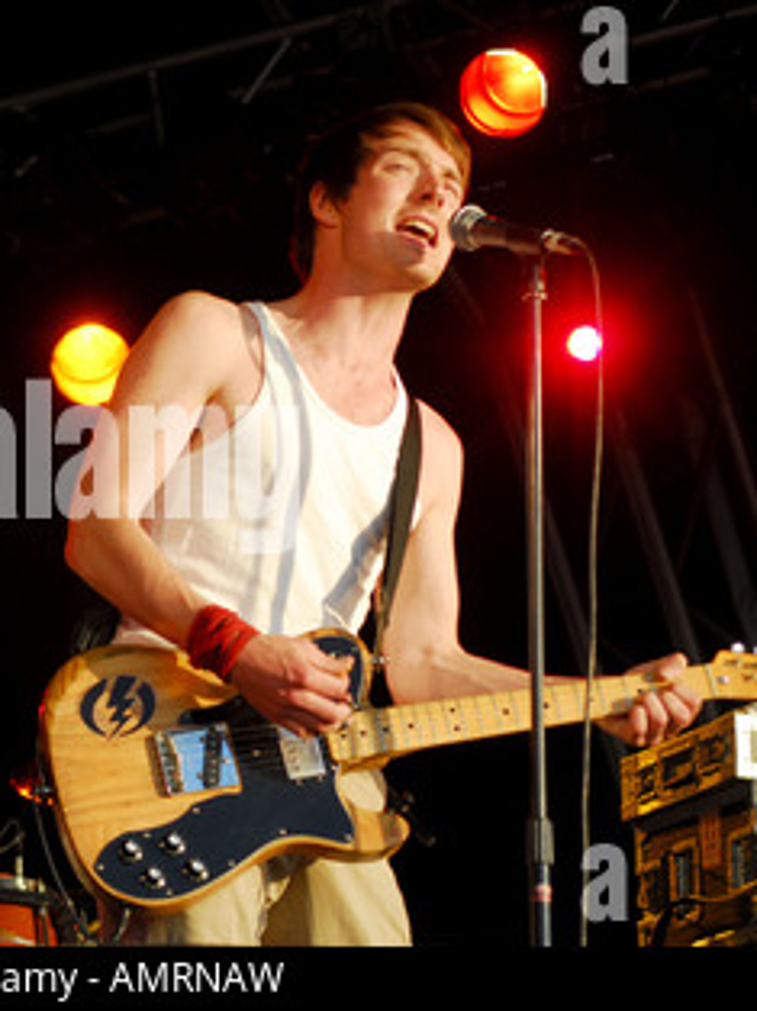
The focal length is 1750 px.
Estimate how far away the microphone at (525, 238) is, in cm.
371.9
